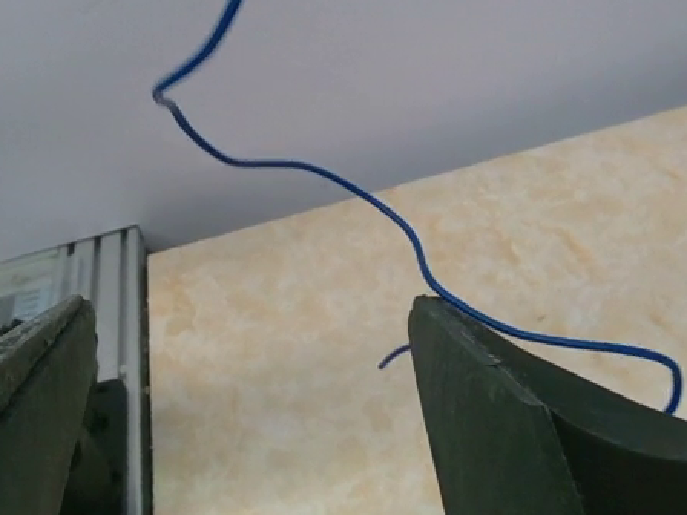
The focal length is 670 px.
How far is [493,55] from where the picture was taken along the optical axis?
0.675 m

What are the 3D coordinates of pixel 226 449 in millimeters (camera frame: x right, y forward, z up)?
(-87, 490, -141)

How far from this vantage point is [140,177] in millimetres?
662

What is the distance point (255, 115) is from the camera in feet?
2.136

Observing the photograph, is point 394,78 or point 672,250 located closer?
point 672,250

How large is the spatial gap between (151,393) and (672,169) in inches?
20.15

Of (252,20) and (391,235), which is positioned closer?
(252,20)

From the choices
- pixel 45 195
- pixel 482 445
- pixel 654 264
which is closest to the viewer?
pixel 482 445

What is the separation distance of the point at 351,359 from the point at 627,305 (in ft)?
0.707

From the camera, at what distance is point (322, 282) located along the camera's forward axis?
0.601 meters

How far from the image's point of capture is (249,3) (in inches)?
22.77

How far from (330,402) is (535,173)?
318 mm

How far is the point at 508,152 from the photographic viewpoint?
759mm

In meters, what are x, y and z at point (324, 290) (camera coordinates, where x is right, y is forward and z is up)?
(-0.018, 0.594, -0.029)

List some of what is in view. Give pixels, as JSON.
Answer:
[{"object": "cable", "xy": [328, 175]}]

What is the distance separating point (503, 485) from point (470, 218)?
0.549 metres

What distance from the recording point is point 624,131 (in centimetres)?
69.5

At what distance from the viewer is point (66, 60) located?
56.7cm
